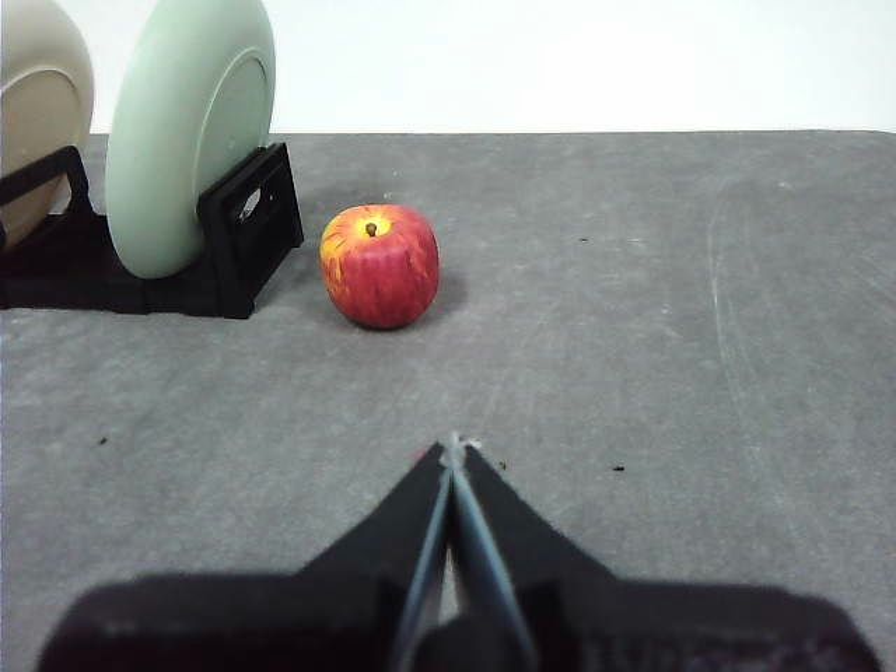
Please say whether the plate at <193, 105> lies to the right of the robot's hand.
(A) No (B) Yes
A
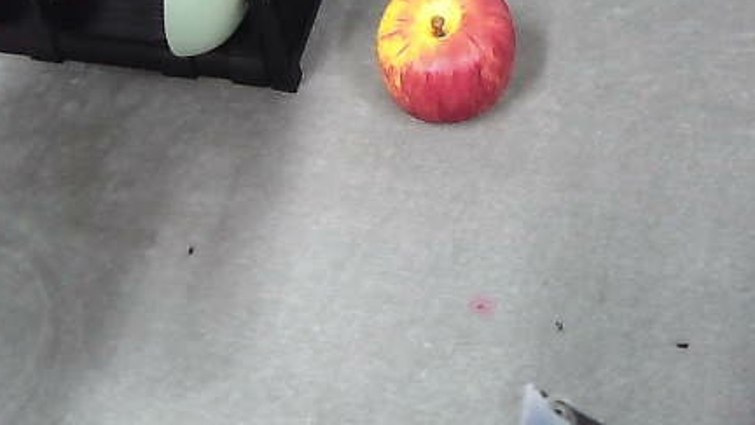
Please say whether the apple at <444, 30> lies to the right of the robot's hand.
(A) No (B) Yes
B
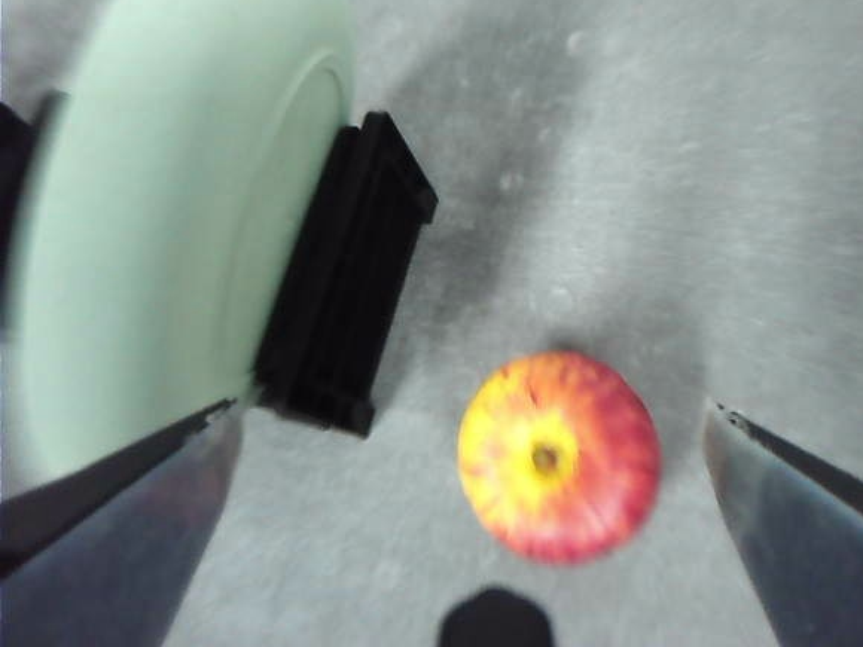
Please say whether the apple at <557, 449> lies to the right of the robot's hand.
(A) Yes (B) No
A
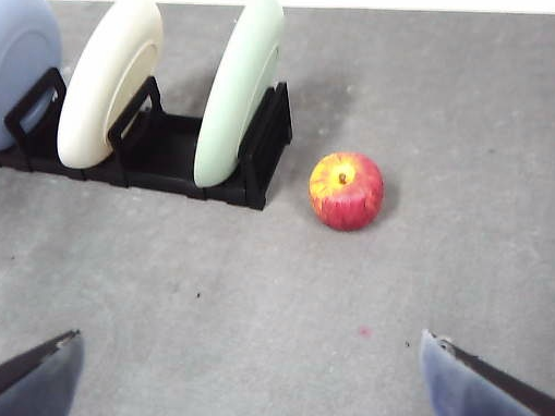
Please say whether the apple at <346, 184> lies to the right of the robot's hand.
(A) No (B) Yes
B
